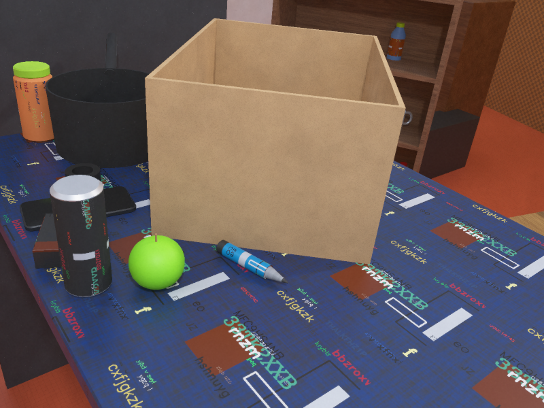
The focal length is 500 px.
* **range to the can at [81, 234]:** 53 centimeters
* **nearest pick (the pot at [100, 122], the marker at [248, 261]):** The marker
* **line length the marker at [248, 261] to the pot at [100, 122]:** 36 centimeters
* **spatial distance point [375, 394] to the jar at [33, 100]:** 73 centimeters
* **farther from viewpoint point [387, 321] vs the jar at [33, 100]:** The jar at [33, 100]
